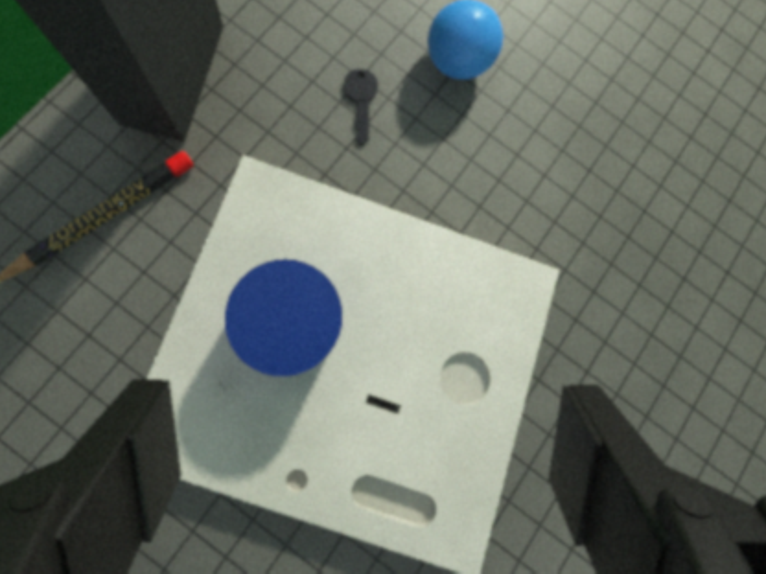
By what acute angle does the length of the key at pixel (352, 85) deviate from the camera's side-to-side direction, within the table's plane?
82 degrees.
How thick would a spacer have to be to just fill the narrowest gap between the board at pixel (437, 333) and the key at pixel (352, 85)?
3.1 centimetres.
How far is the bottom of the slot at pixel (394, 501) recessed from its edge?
0.6 centimetres.
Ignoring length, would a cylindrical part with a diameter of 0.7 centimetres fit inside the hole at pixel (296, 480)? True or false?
True.
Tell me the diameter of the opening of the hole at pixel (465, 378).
2.5 centimetres.
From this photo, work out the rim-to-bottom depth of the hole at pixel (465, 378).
0.4 centimetres.
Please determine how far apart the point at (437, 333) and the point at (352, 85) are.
14.0 centimetres.
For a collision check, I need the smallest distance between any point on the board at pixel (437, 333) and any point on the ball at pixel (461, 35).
8.0 centimetres.
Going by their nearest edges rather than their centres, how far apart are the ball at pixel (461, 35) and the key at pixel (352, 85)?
3.1 centimetres.
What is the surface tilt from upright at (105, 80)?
0 degrees.
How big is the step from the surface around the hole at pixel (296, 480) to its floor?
0.5 centimetres.
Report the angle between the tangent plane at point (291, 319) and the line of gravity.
90 degrees.
